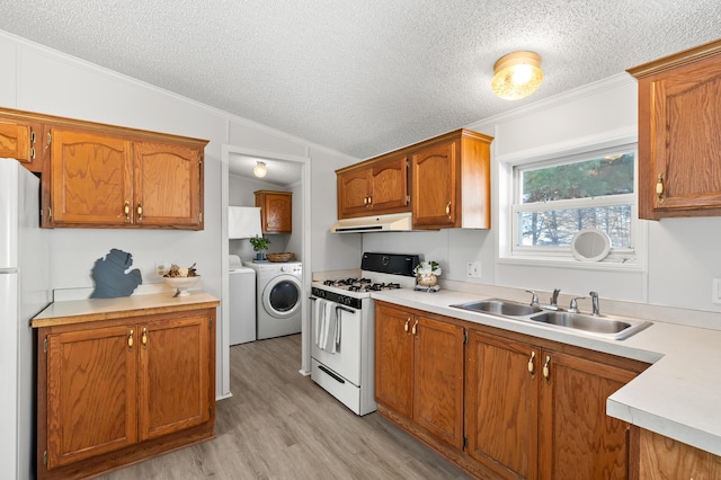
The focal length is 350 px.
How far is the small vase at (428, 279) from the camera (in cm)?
277.5
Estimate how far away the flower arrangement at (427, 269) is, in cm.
280.9
